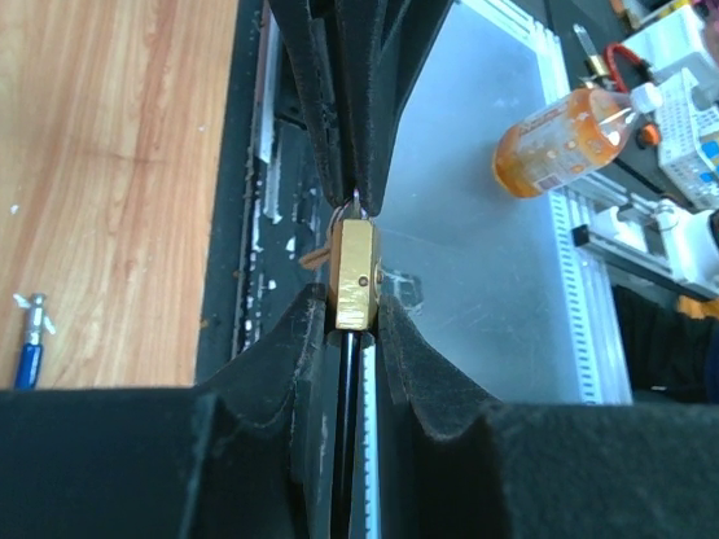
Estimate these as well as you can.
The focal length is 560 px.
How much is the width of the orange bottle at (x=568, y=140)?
94 millimetres

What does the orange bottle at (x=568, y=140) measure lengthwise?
210 millimetres

